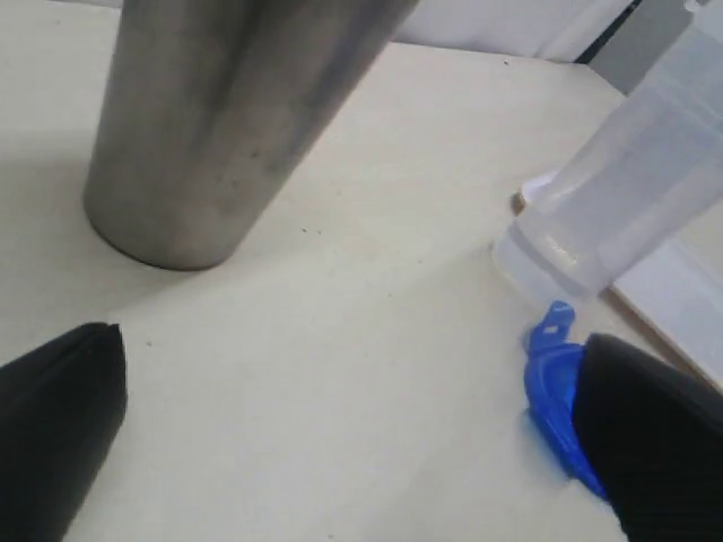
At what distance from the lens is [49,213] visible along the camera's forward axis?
198mm

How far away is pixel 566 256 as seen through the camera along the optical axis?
0.31m

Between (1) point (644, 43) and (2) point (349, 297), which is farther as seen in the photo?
(1) point (644, 43)

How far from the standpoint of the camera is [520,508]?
213 millimetres

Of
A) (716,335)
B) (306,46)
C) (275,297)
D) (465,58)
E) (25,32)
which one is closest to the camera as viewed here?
(306,46)

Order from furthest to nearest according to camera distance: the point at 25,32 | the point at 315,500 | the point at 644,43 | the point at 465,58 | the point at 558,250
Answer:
the point at 644,43 > the point at 465,58 > the point at 558,250 > the point at 25,32 > the point at 315,500

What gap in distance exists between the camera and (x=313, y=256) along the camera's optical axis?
0.26 metres

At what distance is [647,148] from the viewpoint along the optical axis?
26.6 centimetres

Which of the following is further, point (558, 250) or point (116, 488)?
point (558, 250)

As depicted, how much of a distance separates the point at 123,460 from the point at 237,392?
41 mm

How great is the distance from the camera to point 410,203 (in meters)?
0.34

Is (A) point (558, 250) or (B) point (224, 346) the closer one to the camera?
(B) point (224, 346)

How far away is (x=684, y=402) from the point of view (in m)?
0.08

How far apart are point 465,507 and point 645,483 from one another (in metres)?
0.13

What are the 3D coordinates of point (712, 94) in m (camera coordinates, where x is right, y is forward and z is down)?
(0.152, 0.242, -0.065)

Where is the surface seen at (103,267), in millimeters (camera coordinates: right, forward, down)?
(-89, 194, 7)

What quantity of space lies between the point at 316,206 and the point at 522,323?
12.9 cm

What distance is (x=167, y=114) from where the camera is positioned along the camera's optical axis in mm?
160

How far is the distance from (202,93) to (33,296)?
84mm

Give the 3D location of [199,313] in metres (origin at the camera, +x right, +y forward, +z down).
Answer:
(-0.057, 0.200, 0.024)

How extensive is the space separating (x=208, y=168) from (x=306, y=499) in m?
0.11

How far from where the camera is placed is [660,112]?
0.854 ft

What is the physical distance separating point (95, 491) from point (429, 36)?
563 mm
